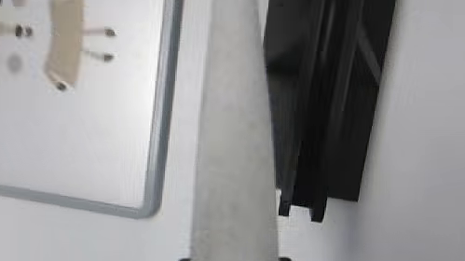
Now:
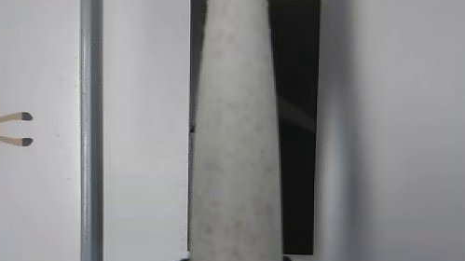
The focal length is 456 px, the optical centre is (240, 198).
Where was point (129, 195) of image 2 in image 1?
[196, 120]
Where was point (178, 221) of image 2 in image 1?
hidden
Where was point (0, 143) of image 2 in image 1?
[83, 55]
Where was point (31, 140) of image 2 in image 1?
[112, 57]
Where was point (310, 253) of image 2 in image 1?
[356, 199]
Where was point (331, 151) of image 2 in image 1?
[393, 103]
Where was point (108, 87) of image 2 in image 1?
[190, 14]
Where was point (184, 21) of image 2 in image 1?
out of view
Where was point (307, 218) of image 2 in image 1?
[360, 163]
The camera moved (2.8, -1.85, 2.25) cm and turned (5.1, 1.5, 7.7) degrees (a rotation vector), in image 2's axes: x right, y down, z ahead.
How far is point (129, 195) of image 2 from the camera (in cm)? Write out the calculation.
In image 1: (196, 120)
Lens distortion: small
Without the rotation = (196, 120) rotated by (-5.1, -1.5, -7.7) degrees = (177, 168)
Parallax in x = 177 - 129 = 48 px
Pixels from centre = 177 - 240 = -63 px
Depth = (focal length * move right - pixels from centre * move ahead) / parallax = (456 * 2.8 - (-63) * 2.25) / 48 = (1276.8 - (-141.75)) / 48 = 1418.55 / 48 = 29.6 cm
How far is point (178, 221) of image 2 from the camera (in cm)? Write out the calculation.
In image 1: hidden, so can't triangulate
Estimated depth ~ 29.6 cm
